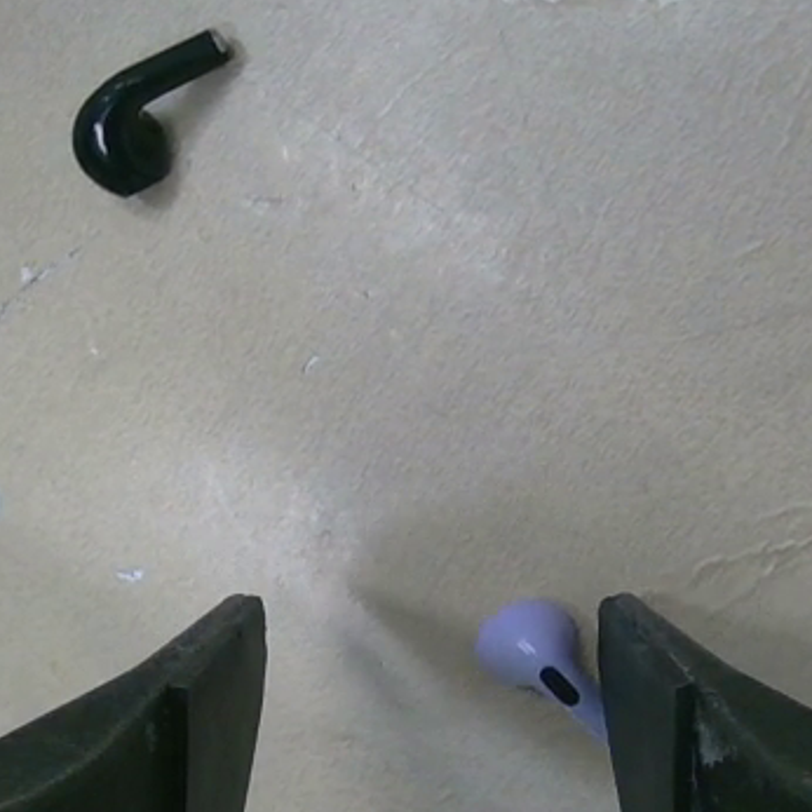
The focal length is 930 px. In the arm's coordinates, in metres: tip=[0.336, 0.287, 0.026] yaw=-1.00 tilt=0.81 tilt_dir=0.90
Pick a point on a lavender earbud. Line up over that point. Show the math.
Lavender earbud: at (536, 651)
Where the gripper would land: (455, 595)
Offset right in the picture ≈ 0.015 m
Offset up in the picture ≈ -0.008 m
Picture right, in the arm's axes = (cos(yaw), sin(yaw)) = (cos(-1.00), sin(-1.00)) = (0.540, -0.841)
Picture up, in the arm's axes = (-sin(yaw), cos(yaw)) = (0.841, 0.540)
Move = offset right · picture right + offset up · picture up = 0.015 · (0.540, -0.841) + (-0.008) · (0.841, 0.540) = (0.001, -0.017) m
Goal = tip + move = (0.336, 0.287) + (0.001, -0.017) = (0.337, 0.270) m
Distance to move = √(0.001² + (-0.017)²) = 0.017 m
Lined up to begin with (within 0.02 m)? 0.017 < 0.02, so yes
